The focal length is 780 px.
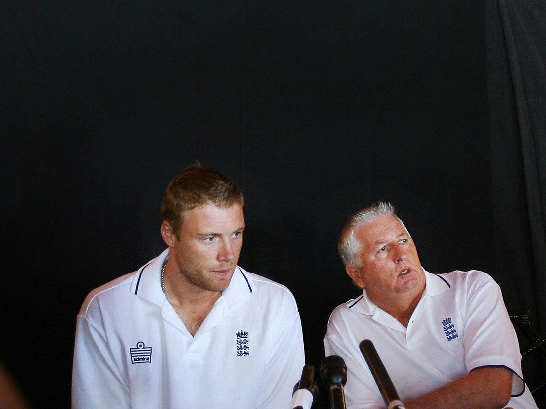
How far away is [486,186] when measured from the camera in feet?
9.92

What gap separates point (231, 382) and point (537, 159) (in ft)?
4.84

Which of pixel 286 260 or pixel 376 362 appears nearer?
pixel 376 362

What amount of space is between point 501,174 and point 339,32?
0.86 metres

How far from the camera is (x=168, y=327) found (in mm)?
2555

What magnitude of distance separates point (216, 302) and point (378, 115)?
1.00 metres

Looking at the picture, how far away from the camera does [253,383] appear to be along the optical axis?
256 centimetres

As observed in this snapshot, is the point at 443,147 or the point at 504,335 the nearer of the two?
the point at 504,335

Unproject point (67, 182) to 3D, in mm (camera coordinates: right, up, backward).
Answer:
(-770, 84, -2947)

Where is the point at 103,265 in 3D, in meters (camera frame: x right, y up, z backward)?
(-0.63, -0.23, -2.95)

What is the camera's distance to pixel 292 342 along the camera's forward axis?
2627mm

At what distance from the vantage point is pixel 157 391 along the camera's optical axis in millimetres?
2537

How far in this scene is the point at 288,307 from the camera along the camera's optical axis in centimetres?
266

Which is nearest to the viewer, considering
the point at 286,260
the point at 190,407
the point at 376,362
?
the point at 376,362

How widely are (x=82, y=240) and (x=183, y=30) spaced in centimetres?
89

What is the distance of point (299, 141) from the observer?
3012 millimetres

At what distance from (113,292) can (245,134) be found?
80 centimetres

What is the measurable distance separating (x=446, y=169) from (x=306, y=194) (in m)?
0.56

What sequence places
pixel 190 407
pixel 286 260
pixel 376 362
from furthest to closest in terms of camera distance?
1. pixel 286 260
2. pixel 190 407
3. pixel 376 362

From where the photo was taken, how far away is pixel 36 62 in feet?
9.68

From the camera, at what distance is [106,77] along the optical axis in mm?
2979

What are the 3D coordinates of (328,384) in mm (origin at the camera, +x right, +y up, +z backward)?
(106, -339, -1497)
